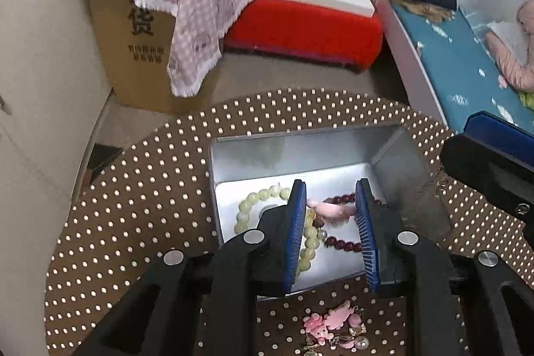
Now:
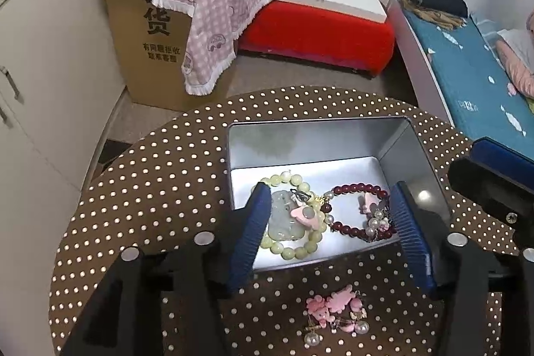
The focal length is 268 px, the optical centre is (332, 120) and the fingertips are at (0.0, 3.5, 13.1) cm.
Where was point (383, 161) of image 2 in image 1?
[377, 168]
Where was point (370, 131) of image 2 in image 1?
[362, 136]
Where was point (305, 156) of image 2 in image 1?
[295, 165]
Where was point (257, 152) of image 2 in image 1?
[243, 163]
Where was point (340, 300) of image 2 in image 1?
[338, 317]
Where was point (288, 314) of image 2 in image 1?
[286, 334]
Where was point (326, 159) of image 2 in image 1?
[317, 168]
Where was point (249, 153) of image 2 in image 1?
[235, 165]
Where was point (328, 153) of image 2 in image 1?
[319, 161]
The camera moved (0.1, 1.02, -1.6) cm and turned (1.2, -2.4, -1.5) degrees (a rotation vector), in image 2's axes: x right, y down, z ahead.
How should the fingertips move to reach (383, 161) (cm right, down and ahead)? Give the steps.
Same point in image 1: (377, 168)
Lens distortion: small
Without the rotation = (377, 168) rotated by (-1.2, 2.4, 1.5) degrees = (387, 176)
Shift in y = 176 - 161 = 15 px
Pixels from centre = 176 - 120 = 56 px
Depth = (focal length * move down - pixels from centre * move ahead) / shift = (268 * 1.02 - 56 * (-1.6)) / 15 = (273.36 - (-89.6)) / 15 = 362.96 / 15 = 24.2 cm
Right of the camera = (x - centre x) * depth / focal length = (383 - 332) * 24.2 / 268 = 4.6 cm
Down from the camera = (y - centre y) * depth / focal length = (161 - 120) * 24.2 / 268 = 3.7 cm
Offset = (right, down, depth) - fingertips = (4.6, 3.7, 24.2) - (0.0, 3.5, 13.1) = (4.6, 0.2, 11.1) cm
Between the fingers? no
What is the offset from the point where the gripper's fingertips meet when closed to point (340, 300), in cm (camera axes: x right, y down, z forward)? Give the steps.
Same point in image 1: (338, 317)
Lens distortion: too large to triangulate
Depth ≈ 16.5 cm
Right of the camera ≈ 0.5 cm
Down from the camera ≈ 13.3 cm
Offset = (right, down, depth) - fingertips = (0.5, 13.3, 16.5) - (0.0, 3.5, 13.1) = (0.5, 9.8, 3.4) cm
Between the fingers? no
